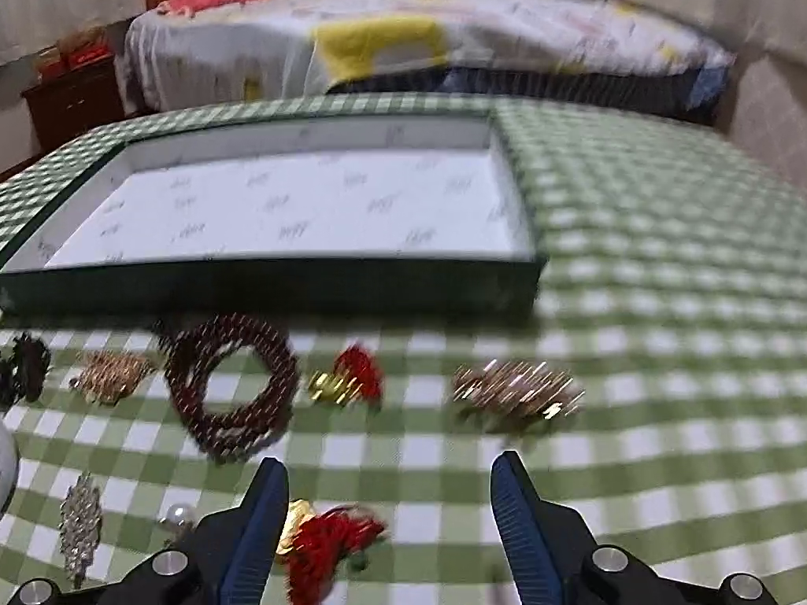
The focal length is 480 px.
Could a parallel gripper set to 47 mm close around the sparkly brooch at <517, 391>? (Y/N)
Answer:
Y
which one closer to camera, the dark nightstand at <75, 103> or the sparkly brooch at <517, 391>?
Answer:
the sparkly brooch
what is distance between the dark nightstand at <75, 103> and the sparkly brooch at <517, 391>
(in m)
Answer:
2.329 m
